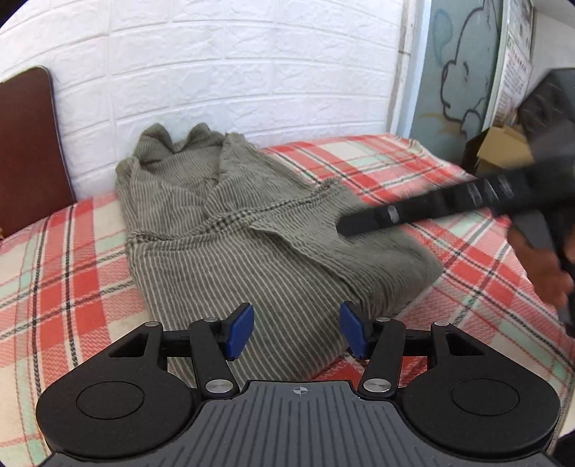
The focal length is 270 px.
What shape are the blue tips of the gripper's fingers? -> Small wedge-like blocks
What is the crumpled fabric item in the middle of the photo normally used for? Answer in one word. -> Wearing
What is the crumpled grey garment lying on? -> The grey garment is lying on a red checked cloth.
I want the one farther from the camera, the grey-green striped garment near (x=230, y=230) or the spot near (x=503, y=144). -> spot near (x=503, y=144)
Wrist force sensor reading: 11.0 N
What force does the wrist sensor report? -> The wrist sensor reports a force of 11.0 N.
